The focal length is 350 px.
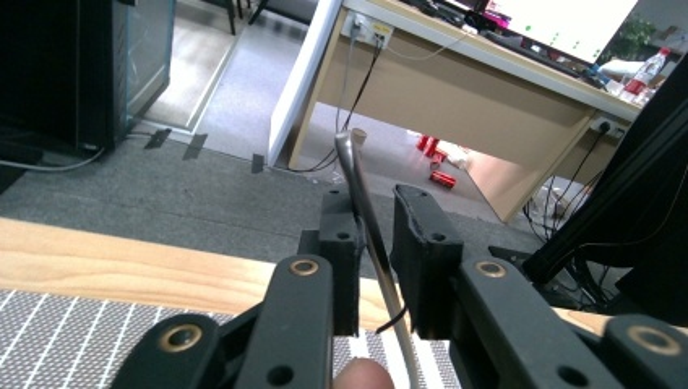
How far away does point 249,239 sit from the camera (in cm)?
112.5

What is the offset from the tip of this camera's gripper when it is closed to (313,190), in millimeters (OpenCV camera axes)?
(-131, -23, 1351)

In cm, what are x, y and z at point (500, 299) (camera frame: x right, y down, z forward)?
(2.8, 1.9, 6.2)

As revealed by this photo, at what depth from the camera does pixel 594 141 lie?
158.1cm

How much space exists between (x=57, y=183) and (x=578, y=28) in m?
2.123

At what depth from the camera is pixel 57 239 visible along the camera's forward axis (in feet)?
0.635

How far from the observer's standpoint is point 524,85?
1.396 meters

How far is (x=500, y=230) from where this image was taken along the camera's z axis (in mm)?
1767

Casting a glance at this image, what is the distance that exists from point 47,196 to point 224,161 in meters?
0.573

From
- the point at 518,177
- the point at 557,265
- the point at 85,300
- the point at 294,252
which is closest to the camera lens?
the point at 85,300

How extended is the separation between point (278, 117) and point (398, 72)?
0.616m

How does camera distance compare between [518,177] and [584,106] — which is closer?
[584,106]

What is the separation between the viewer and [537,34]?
1.640 m

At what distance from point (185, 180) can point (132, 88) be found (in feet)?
1.240

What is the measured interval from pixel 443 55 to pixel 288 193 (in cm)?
77.8

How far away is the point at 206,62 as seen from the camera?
6.933 ft

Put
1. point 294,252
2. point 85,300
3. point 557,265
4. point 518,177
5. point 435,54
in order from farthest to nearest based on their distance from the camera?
point 518,177, point 557,265, point 435,54, point 294,252, point 85,300

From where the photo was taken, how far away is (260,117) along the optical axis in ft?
5.921

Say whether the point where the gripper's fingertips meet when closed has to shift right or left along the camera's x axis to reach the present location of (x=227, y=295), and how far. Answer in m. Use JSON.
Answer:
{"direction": "left", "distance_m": 0.076}

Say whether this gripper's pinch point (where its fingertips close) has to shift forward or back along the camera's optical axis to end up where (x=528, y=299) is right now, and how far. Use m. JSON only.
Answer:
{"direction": "back", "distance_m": 0.052}

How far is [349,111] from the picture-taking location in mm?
1372

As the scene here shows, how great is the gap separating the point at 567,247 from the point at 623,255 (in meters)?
0.186

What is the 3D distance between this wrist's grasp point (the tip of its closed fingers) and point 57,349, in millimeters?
152

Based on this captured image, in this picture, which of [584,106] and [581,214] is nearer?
[581,214]

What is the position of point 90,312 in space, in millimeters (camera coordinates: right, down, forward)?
(-123, 57, 169)

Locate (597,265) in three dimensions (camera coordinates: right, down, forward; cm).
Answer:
(110.5, 30.8, 151.5)

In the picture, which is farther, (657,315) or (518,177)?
(518,177)
